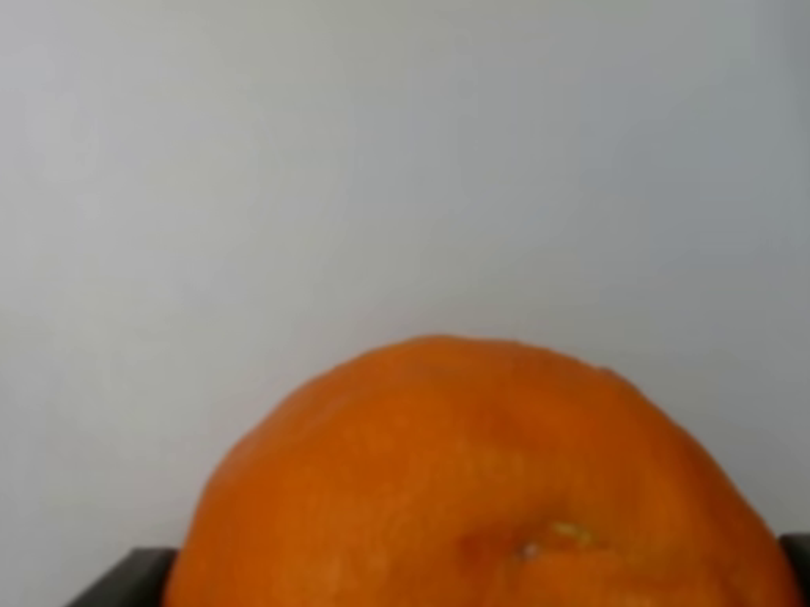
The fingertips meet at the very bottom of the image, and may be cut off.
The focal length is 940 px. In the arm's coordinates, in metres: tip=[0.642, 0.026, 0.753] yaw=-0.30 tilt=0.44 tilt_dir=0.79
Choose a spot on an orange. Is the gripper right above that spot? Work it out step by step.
Orange: pixel (480, 533)
Going straight down, the gripper lands at: (482, 594)
Error right in the image ≈ -0.007 m
Error up in the image ≈ 0.012 m
Image right, in the arm's axes = (cos(yaw), sin(yaw)) = (cos(-0.30), sin(-0.30)) = (0.955, -0.296)
Image up, in the arm's axes = (-sin(yaw), cos(yaw)) = (0.296, 0.955)
Move = error right × image right + error up × image up = -0.007 × (0.955, -0.296) + 0.012 × (0.296, 0.955) = (-0.003, 0.014) m
Target = tip + move = (0.642, 0.026) + (-0.003, 0.014) = (0.639, 0.040) m
Distance to move = √((-0.003)² + 0.014²) = 0.014 m
Lined up (within 0.02 m)? 0.014 < 0.02, so yes
